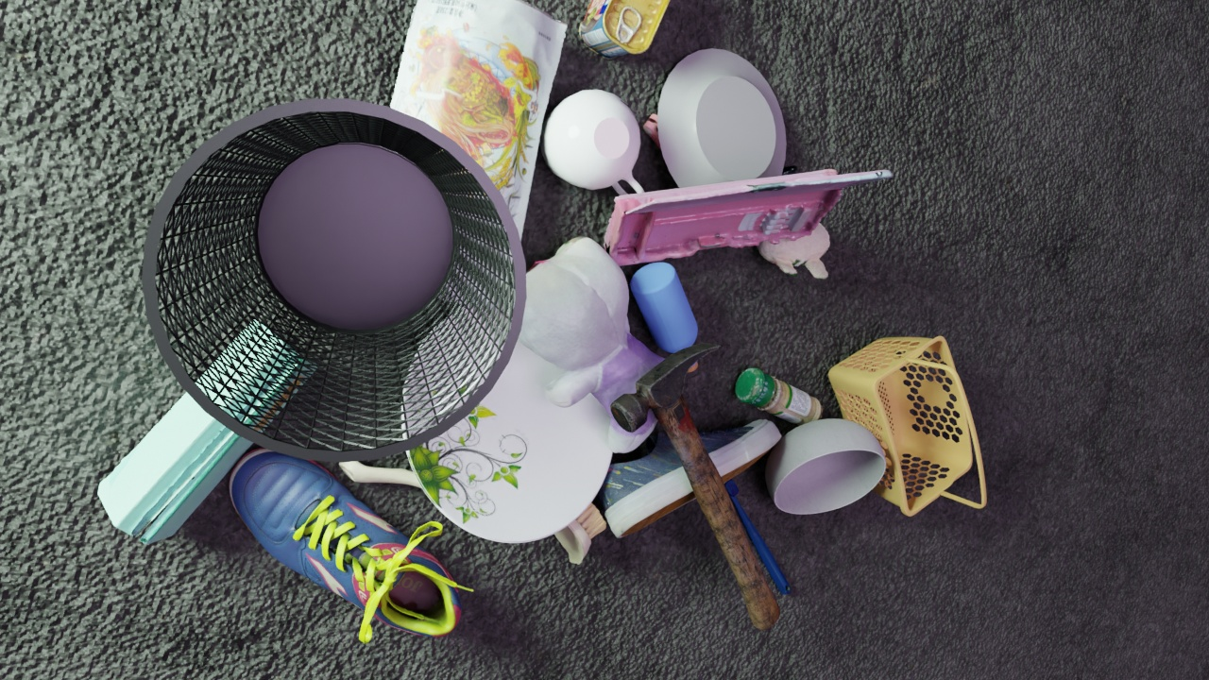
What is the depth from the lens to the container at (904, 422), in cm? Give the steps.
Edges: (911, 337), (972, 507)
Real size across the view: about 21.0 cm
Size in pixels = sqrt((972 - 911)^2 + (507 - 337)^2) = 181 px
Focal length: about 870 px
Depth = focal length * real size / size in pixels = 870 * 21.0 / 181 = 100.9 cm
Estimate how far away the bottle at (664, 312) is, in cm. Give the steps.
Edges: (645, 264), (680, 350)
Real size across the view: about 9.6 cm
Size in pixels = sqrt((680 - 645)^2 + (350 - 264)^2) = 93 px
Depth = focal length * real size / size in pixels = 870 * 9.6 / 93 = 89.8 cm
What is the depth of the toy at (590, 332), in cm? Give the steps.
Edges: (539, 261), (635, 449)
Real size across the view: about 20.2 cm
Size in pixels = sqrt((635 - 539)^2 + (449 - 261)^2) = 211 px
Depth = focal length * real size / size in pixels = 870 * 20.2 / 211 = 83.3 cm
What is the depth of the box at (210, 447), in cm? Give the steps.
Edges: (289, 347), (118, 529)
Real size across the view: about 20.4 cm
Size in pixels = sqrt((289 - 118)^2 + (529 - 347)^2) = 250 px
Depth = focal length * real size / size in pixels = 870 * 20.4 / 250 = 71.0 cm
